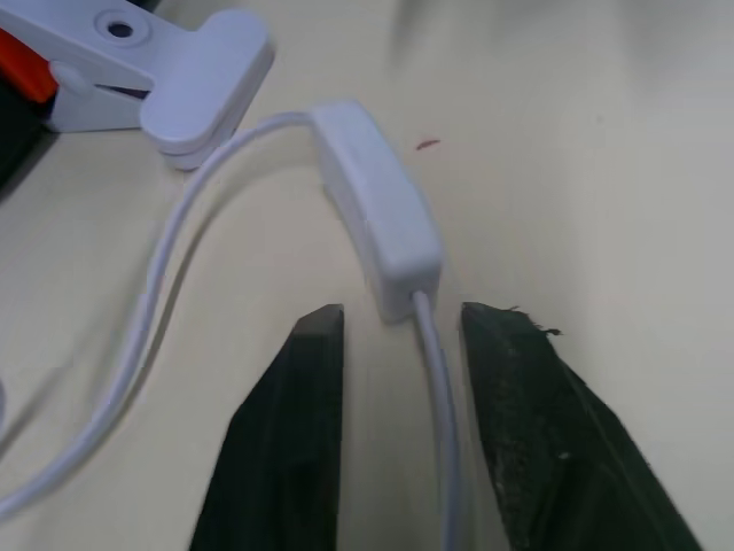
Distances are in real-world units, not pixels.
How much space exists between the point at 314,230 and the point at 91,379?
0.08 metres

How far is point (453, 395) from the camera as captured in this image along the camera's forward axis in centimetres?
9.7

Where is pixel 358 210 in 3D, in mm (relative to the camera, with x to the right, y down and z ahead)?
(-2, -15, 101)

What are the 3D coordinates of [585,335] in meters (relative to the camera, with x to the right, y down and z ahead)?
(0.049, 0.013, 0.102)

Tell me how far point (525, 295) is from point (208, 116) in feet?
0.40

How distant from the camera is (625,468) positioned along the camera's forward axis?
0.06 meters

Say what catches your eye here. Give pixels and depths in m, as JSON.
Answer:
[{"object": "small white switch", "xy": [379, 207], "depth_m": 0.097}]

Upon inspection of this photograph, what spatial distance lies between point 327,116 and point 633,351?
0.292 feet

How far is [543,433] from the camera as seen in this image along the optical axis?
0.06m

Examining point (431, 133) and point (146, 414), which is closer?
point (146, 414)

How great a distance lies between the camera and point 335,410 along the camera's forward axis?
7.3 centimetres

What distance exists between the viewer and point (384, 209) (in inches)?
3.79

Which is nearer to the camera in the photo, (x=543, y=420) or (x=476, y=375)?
(x=543, y=420)

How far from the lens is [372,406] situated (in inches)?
3.92

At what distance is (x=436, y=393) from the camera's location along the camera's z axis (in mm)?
96

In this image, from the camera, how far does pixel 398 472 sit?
9.1 centimetres

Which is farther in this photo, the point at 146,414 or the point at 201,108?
the point at 201,108
